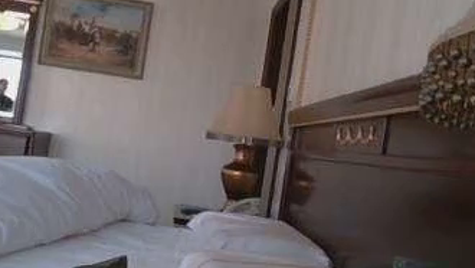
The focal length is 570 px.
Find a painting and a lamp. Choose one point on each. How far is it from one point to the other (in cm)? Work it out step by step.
Painting: at (92, 32), depth ≈ 430.8 cm
Lamp: at (246, 123), depth ≈ 300.6 cm
Offset in the image plane ≈ 136.0 cm
Depth offset = 430.8 − 300.6 = 130.2 cm
Total distance = √(offset in the image plane² + depth offset²) = √(136.0² + 130.2²) = 188.3 cm
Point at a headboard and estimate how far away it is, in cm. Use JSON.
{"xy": [383, 185], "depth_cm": 146.1}
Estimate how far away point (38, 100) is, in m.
4.270
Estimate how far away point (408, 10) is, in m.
1.584
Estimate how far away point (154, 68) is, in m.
4.361
